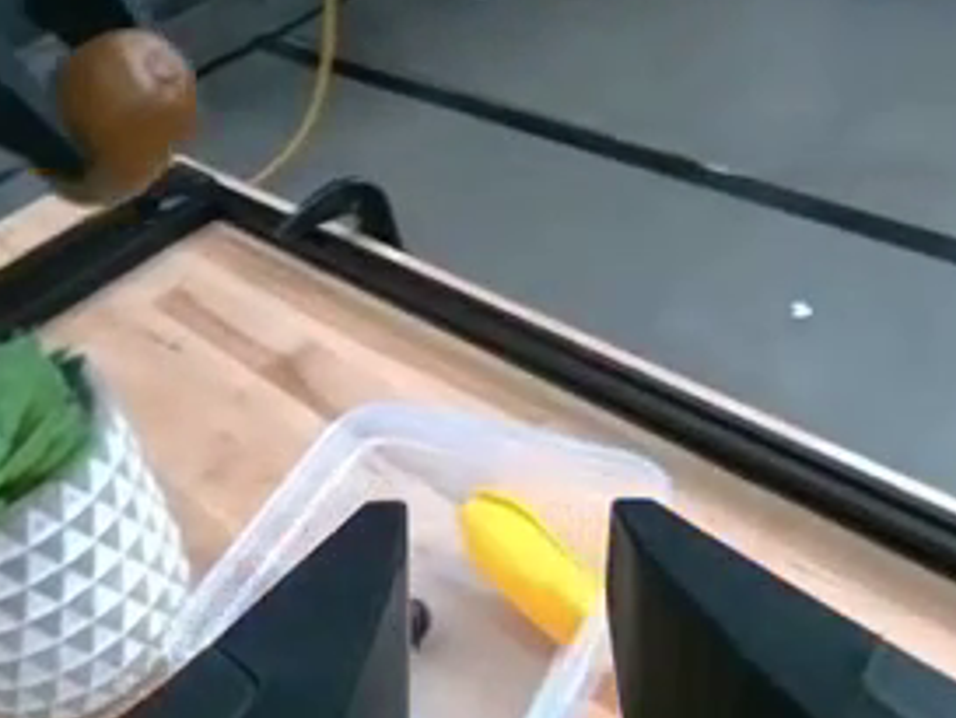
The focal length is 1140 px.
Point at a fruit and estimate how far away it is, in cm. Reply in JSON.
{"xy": [120, 99], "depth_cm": 40.0}
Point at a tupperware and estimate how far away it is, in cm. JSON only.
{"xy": [327, 492], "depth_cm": 54.0}
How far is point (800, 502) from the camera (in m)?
0.535
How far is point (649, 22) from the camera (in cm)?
307.4
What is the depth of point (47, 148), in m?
0.401
